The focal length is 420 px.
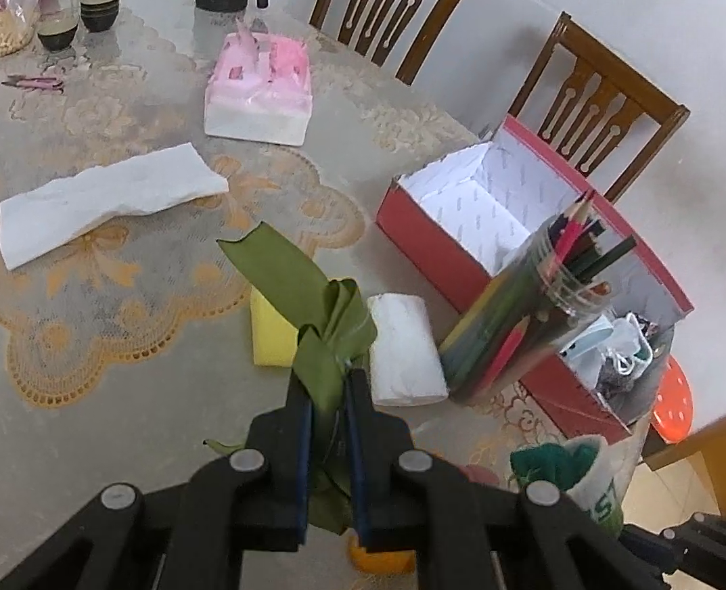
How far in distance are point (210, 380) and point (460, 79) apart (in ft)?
4.052

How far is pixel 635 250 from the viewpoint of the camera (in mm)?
339

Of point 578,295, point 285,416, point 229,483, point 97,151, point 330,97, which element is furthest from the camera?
point 330,97

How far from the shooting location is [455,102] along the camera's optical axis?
120.4 cm

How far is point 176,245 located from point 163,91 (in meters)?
0.227

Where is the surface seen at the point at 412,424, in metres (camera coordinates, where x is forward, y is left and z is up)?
(0.264, -0.033, -0.085)

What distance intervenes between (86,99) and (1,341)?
29.1 centimetres

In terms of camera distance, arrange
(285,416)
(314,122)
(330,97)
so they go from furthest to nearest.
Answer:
1. (330,97)
2. (314,122)
3. (285,416)

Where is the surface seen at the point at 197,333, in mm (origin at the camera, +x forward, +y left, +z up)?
(249, 104, -25)

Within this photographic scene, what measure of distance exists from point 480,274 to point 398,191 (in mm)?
92

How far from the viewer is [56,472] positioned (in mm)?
169

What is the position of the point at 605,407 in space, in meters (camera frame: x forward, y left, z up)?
(0.257, -0.177, -0.083)

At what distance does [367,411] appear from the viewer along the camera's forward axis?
0.102 m

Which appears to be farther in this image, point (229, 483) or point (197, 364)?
point (197, 364)

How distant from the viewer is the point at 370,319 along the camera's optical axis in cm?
14.4

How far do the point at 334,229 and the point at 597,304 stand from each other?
216mm

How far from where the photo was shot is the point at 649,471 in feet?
4.090

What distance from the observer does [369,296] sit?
1.020ft

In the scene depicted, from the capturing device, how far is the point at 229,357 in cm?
24.8

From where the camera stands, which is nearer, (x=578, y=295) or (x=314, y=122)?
(x=578, y=295)

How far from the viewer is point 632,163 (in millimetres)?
806

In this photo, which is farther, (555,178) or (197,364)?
(555,178)

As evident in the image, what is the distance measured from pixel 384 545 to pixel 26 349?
0.819ft
